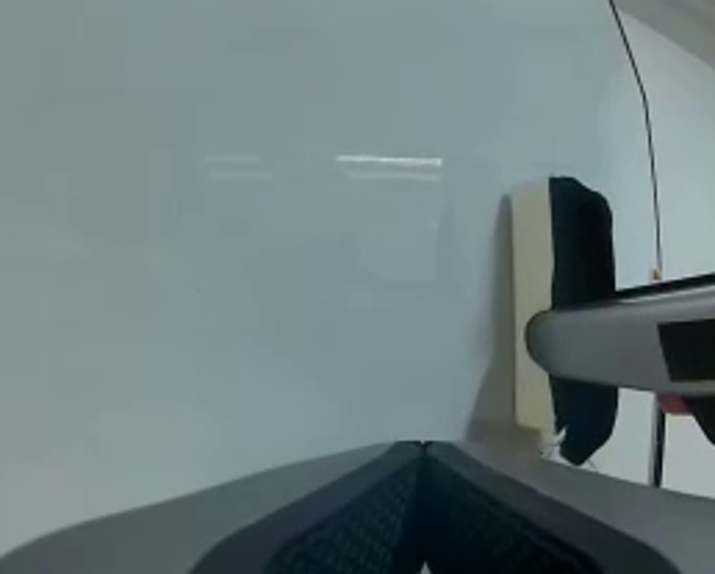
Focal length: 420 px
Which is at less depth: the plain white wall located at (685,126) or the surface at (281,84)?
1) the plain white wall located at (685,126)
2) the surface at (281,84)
2
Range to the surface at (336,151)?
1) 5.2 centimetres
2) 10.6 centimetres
2
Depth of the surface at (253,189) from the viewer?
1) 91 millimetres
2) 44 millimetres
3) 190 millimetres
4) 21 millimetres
1
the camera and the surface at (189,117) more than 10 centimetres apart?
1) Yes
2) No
2
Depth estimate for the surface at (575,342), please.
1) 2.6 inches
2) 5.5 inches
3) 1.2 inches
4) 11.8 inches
2
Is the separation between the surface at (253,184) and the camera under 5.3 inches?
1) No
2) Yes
2
